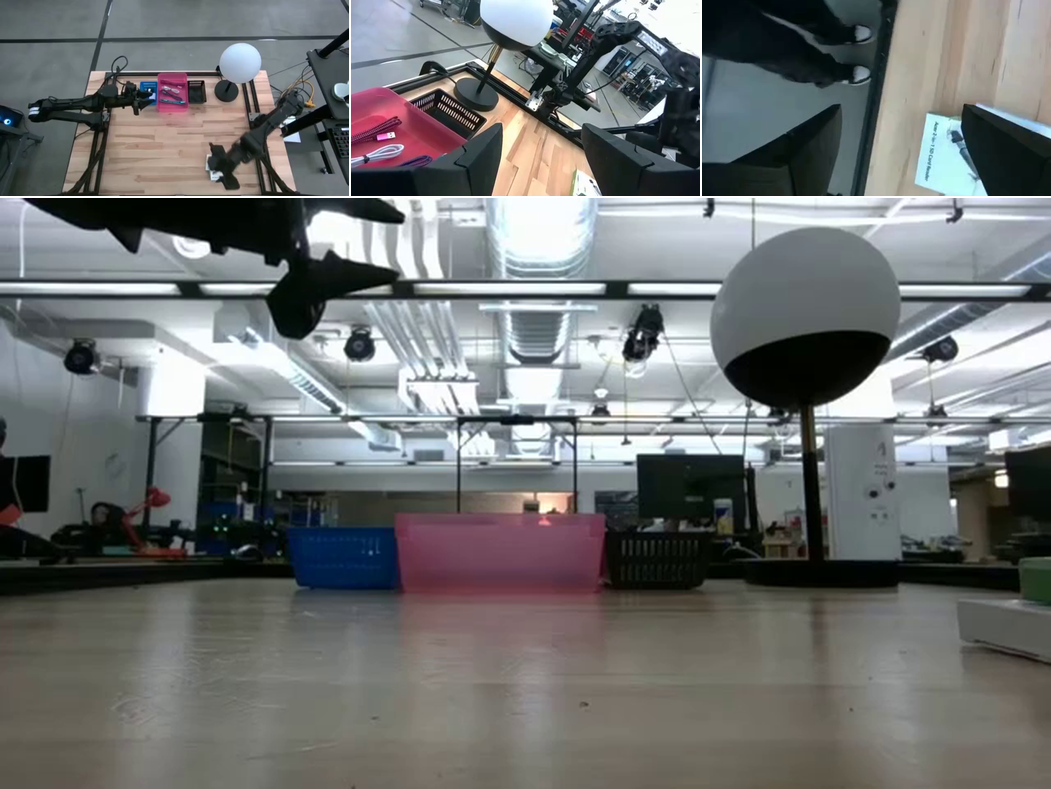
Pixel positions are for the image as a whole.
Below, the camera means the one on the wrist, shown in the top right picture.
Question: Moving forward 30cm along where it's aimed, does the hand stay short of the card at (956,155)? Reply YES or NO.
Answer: NO

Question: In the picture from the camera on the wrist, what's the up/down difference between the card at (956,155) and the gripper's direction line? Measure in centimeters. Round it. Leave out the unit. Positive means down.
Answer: 13

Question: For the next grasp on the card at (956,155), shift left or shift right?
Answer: right

